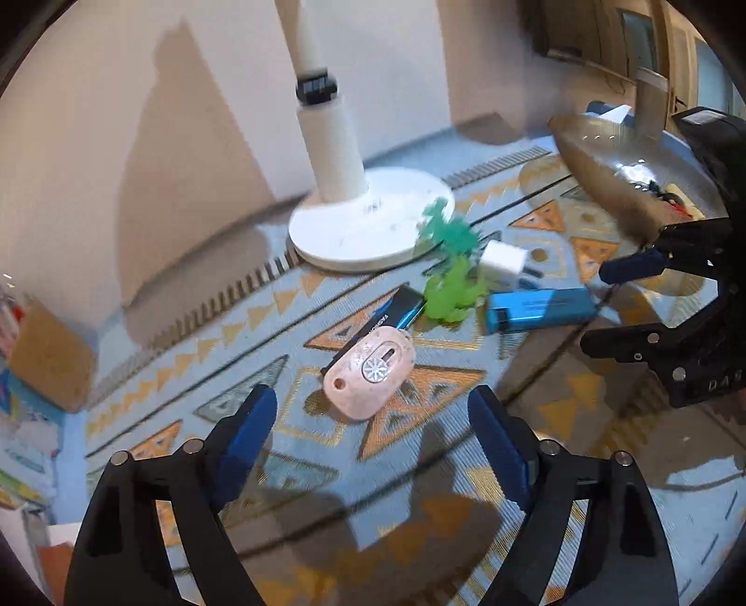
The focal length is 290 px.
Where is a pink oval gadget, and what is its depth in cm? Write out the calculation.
Pixel: (371, 371)
Opposite edges: (336, 407), (409, 334)
Apparent size = √((409 − 336)² + (407 − 334)²) = 103 px
Real size ≈ 5.8 cm
Depth = focal length × real size ÷ apparent size = 290 × 5.8 ÷ 103 = 16.3 cm
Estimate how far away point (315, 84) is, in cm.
18.0
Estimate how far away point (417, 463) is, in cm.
13.1
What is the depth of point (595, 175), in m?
0.168
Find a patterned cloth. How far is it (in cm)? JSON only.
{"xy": [392, 508], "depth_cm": 11.8}
